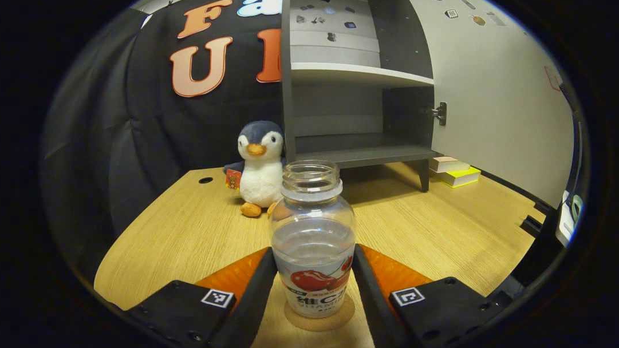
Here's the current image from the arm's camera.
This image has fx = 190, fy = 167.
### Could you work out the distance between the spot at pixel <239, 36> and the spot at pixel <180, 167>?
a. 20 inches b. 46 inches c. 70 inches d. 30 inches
d.

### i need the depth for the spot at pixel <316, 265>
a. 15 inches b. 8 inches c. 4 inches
c.

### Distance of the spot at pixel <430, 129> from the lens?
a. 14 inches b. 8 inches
a.

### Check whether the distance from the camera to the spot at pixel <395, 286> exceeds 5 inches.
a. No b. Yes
a.

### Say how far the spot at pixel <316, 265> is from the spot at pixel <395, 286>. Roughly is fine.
2 inches

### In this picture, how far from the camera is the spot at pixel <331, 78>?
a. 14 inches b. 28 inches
a.

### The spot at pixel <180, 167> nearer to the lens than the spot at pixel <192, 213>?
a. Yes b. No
b.

